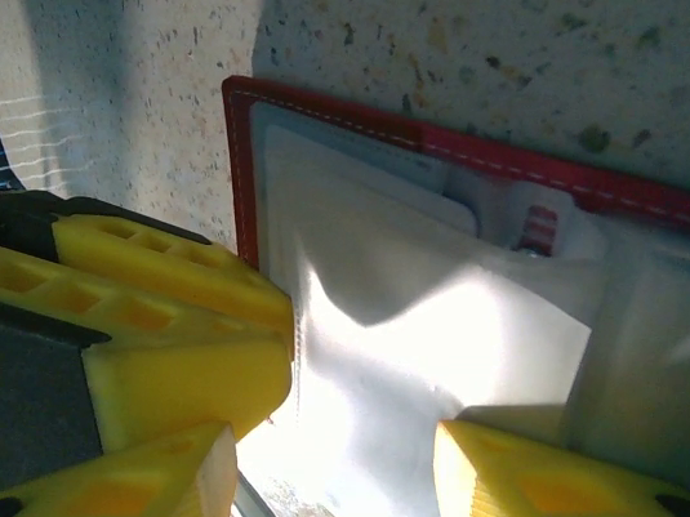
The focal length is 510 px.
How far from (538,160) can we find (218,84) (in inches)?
3.51

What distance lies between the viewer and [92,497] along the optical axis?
0.067 meters

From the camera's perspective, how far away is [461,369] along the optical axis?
8.7 centimetres

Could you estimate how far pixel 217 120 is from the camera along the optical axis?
0.442 ft

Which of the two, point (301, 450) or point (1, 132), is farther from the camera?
point (1, 132)

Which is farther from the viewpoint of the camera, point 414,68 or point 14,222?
point 14,222

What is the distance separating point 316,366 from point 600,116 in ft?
0.279

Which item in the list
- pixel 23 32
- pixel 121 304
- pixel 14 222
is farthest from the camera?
pixel 23 32

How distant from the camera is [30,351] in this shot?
0.244 ft

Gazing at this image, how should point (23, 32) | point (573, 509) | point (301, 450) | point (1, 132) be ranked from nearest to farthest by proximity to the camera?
point (573, 509), point (301, 450), point (23, 32), point (1, 132)

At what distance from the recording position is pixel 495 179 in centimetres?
7.3

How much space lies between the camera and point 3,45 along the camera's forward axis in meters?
0.326

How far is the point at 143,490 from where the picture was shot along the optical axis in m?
0.069

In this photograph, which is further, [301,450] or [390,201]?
[301,450]

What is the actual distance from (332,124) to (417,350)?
0.147 ft

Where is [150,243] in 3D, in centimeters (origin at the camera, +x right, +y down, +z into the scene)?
(-5.0, -0.4, 12.7)

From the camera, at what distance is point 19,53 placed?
0.295m

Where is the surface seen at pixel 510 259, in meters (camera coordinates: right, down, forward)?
(0.024, 0.000, 0.073)

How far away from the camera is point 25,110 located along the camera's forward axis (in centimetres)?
34.3

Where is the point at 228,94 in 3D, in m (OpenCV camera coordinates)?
(-0.028, -0.039, 0.119)

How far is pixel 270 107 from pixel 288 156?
0.012 meters

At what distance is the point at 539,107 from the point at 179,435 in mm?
73
